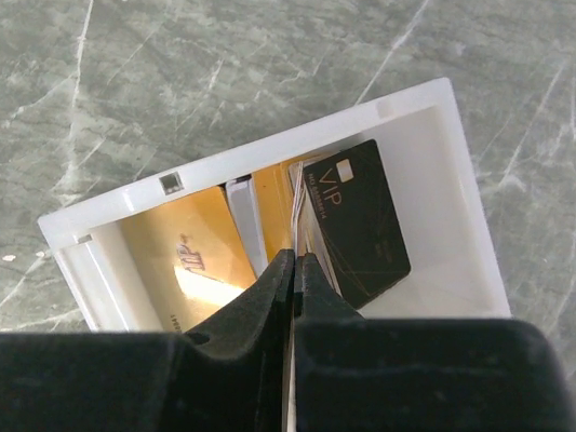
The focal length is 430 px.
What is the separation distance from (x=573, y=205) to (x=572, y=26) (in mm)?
132

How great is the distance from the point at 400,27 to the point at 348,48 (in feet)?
0.125

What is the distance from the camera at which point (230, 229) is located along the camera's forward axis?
21.8 centimetres

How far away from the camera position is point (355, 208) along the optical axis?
0.234 meters

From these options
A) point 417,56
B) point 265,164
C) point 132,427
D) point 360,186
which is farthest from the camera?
point 417,56

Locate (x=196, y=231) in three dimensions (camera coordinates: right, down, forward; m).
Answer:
(-0.046, 0.008, 0.218)

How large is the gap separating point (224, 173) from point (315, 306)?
0.428ft

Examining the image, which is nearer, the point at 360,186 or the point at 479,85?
the point at 360,186

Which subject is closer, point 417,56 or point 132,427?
point 132,427

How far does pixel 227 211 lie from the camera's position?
0.714 ft

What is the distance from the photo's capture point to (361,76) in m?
0.251

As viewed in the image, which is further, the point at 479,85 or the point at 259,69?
the point at 479,85

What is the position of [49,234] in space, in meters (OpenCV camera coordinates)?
(-0.115, 0.009, 0.211)

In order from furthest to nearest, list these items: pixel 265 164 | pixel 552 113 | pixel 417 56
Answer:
pixel 552 113 > pixel 417 56 > pixel 265 164

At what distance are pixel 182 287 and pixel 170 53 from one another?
121mm

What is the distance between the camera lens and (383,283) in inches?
9.73

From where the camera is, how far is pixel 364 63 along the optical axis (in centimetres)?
25.1

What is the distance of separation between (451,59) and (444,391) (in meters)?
0.279

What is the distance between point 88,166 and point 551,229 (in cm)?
31.0

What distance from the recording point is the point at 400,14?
25.4 cm

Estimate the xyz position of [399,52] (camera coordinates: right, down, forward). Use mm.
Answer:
(69, -101, 256)

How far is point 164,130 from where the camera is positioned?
0.224 metres

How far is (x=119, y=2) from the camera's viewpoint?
0.699ft
